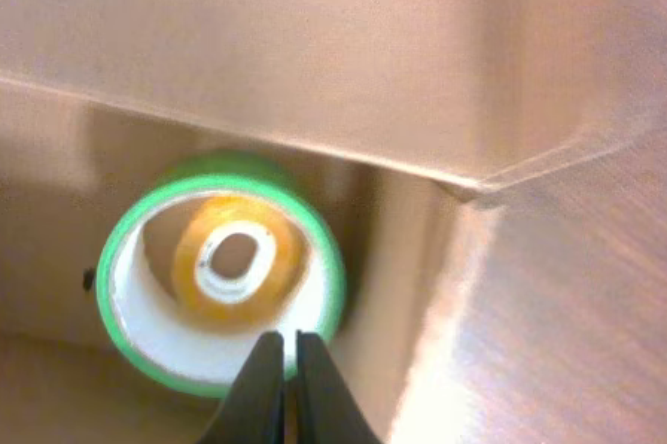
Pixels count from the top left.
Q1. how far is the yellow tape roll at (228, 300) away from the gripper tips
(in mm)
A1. About 139mm.

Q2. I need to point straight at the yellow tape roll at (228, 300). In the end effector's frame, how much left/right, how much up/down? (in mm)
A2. Left: 31mm, down: 76mm.

